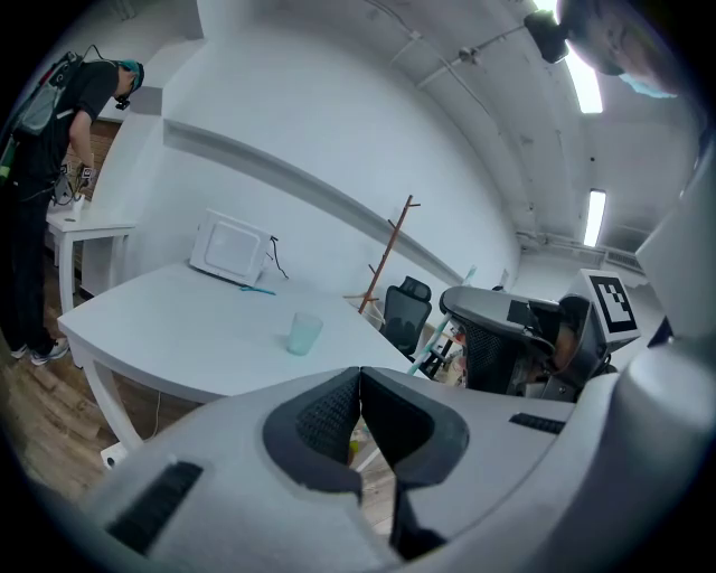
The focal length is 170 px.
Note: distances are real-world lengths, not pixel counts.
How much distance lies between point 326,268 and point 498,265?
298.4cm

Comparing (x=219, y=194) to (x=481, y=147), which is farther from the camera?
(x=481, y=147)

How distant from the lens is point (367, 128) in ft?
3.46

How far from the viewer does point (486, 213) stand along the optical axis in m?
1.97

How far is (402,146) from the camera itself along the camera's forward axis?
3.990 feet

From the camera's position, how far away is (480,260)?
212.9 cm

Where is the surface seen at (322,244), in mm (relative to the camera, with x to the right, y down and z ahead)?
(-277, -328, 1315)

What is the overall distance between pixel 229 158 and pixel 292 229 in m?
0.73

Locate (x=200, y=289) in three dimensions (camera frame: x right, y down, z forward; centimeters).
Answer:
(-53.1, 1.3, 45.1)

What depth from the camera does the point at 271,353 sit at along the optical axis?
14.37 inches

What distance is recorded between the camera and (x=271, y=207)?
108.6 cm

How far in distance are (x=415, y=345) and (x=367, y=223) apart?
1250 mm

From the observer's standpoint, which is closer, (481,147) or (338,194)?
(338,194)

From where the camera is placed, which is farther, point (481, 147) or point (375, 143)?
point (481, 147)

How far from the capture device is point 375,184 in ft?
4.00

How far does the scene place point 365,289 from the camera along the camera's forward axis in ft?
5.19

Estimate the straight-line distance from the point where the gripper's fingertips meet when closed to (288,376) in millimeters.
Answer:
296

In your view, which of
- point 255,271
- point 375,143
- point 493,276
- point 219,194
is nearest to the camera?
point 255,271

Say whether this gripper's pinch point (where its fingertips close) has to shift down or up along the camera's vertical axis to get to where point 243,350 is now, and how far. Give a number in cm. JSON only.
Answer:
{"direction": "down", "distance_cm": 9.4}

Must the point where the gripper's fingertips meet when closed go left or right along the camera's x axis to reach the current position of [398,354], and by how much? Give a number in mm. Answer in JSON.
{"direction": "right", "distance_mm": 170}

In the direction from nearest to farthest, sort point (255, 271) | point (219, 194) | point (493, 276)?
point (255, 271), point (219, 194), point (493, 276)

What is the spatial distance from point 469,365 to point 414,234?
153.6 cm

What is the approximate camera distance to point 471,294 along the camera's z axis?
13.1 cm

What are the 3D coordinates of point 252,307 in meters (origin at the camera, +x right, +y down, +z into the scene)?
(-0.366, 0.076, 0.530)

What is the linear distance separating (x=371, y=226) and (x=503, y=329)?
1.47 m

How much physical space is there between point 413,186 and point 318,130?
92.3 cm

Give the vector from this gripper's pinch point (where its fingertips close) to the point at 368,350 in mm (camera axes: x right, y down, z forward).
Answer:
(34, 191, 493)
